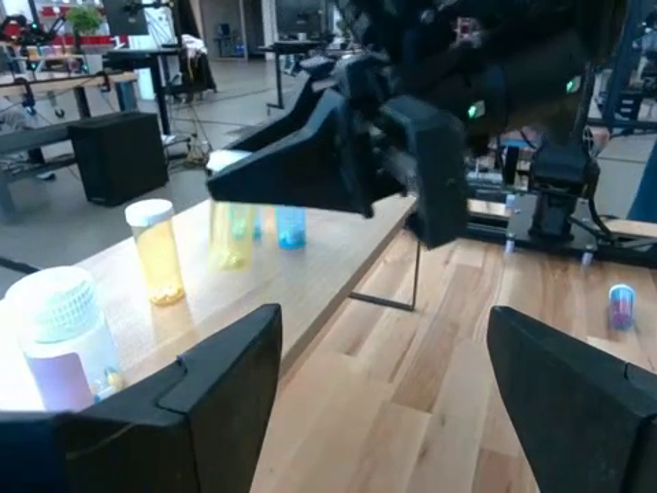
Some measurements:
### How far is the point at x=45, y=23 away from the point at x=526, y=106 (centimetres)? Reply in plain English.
It comes to 421.8 centimetres.

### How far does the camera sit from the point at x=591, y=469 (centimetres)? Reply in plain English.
About 6.7 centimetres from the camera.

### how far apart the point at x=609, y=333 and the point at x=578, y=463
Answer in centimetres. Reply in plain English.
About 48.7 centimetres.

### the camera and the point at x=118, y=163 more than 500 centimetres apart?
No.

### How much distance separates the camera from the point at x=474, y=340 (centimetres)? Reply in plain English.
The camera is 47.1 centimetres from the point at x=474, y=340.

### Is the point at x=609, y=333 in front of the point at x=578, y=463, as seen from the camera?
No.

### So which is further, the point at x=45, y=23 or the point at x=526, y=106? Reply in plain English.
Looks like the point at x=45, y=23.

